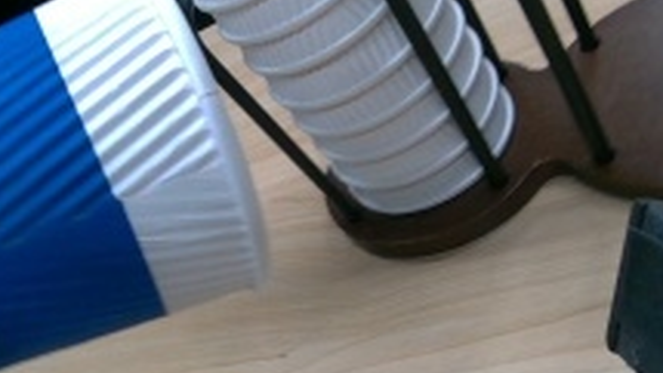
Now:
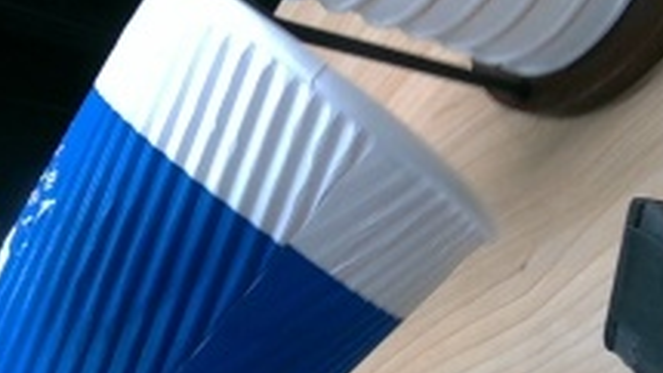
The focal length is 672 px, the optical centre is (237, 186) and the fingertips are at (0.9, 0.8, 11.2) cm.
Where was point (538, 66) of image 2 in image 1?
[374, 203]
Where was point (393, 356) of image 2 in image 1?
out of view
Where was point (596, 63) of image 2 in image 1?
[416, 224]
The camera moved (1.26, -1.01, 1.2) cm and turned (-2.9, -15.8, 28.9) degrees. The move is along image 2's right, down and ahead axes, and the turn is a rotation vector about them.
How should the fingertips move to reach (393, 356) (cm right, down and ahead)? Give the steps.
In image 1: out of view, so can't triangulate
Estimated depth ≈ 32.2 cm
Right of the camera = (x - centre x) × depth / focal length = (393 - 237) × 32.2 / 672 = 7.5 cm
Down from the camera = (y - centre y) × depth / focal length = (356 - 186) × 32.2 / 672 = 8.1 cm
Offset = (right, down, depth) - fingertips = (7.5, 8.1, 32.2) - (0.9, 0.8, 11.2) = (6.6, 7.3, 21.0) cm
Between the fingers? no
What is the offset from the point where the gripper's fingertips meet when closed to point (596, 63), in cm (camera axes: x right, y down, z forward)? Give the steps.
In image 1: (416, 224)
Lens distortion: small
Corrected for the turn = (416, 224) rotated by (2.9, 15.8, -28.9) degrees = (615, 41)
Parallax in y = 41 - 63 = -22 px
Pixels from centre = 41 - 186 = -145 px
Depth = (focal length × move down - pixels from centre × move ahead) / parallax = (672 × (-1.01) - (-145) × 1.2) / (-22) = (-678.72 - (-174)) / (-22) = -504.72 / (-22) = 22.9 cm
Right of the camera = (x - centre x) × depth / focal length = (596 - 237) × 22.9 / 672 = 12.2 cm
Down from the camera = (y - centre y) × depth / focal length = (63 - 186) × 22.9 / 672 = -4.2 cm
Offset = (right, down, depth) - fingertips = (12.2, -4.2, 22.9) - (0.9, 0.8, 11.2) = (11.3, -5.0, 11.7) cm
Between the fingers? no
